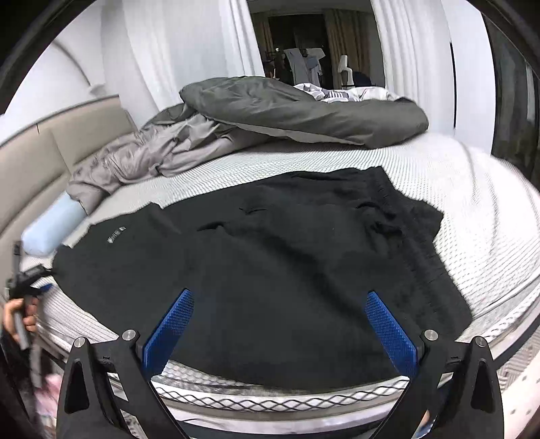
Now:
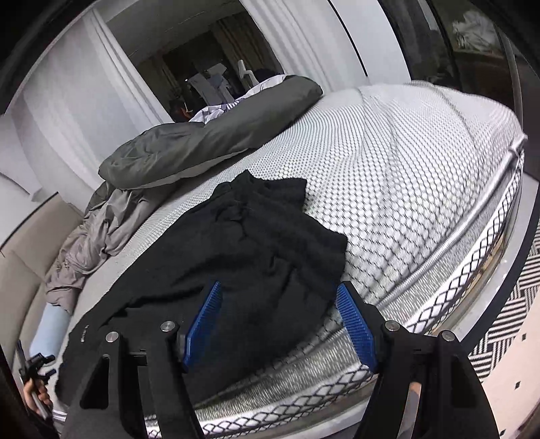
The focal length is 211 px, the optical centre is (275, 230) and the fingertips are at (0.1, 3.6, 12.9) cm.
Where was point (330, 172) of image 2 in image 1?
[450, 213]
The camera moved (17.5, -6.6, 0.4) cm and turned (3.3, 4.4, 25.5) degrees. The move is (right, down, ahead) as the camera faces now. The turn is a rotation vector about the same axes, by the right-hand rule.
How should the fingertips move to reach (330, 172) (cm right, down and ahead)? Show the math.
Same point in image 1: (450, 213)
Lens distortion: too large to triangulate
Depth by eye ≈ 31.2 cm
Right of the camera ≈ 8.6 cm
Down from the camera ≈ -9.2 cm
Offset = (right, down, depth) - fingertips = (8.6, -9.2, 31.2) - (0.1, 3.6, 12.9) = (8.5, -12.8, 18.3) cm
Is that point where the fingertips would close? no
